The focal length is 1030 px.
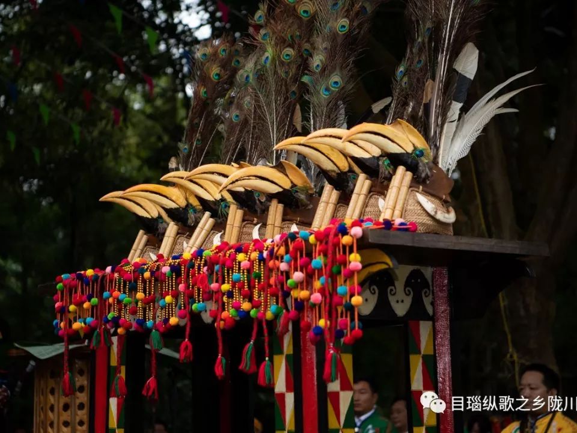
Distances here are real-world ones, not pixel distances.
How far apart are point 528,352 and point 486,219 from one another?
1.28m

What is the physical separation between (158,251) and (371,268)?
2.41 meters

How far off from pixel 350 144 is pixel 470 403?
204 cm

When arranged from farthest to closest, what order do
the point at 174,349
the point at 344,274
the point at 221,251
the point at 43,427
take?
1. the point at 174,349
2. the point at 43,427
3. the point at 221,251
4. the point at 344,274

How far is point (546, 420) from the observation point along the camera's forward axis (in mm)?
5881

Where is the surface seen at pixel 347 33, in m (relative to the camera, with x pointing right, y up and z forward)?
(0.34, 1.06, 5.98)

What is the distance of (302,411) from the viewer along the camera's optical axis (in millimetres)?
5154

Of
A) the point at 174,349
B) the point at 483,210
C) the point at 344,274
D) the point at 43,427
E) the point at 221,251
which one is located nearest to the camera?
the point at 344,274

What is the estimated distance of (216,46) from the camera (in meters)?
7.34

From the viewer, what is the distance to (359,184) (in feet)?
17.7

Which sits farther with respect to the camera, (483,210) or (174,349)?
(174,349)

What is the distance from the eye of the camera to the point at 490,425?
25.1 feet

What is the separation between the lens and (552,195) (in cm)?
905

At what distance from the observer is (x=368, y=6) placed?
6.04 metres

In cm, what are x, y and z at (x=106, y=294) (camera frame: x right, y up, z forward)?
(-113, -49, 640)

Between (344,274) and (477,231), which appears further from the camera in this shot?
(477,231)

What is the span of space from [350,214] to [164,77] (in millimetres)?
12022

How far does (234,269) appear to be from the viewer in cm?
550

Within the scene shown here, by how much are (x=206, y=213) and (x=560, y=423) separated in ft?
8.19

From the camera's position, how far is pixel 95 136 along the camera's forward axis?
14.4 metres

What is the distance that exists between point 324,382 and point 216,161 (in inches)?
109

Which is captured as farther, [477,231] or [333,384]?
[477,231]

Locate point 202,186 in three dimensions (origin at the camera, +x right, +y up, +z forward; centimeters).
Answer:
(-55, 19, 658)
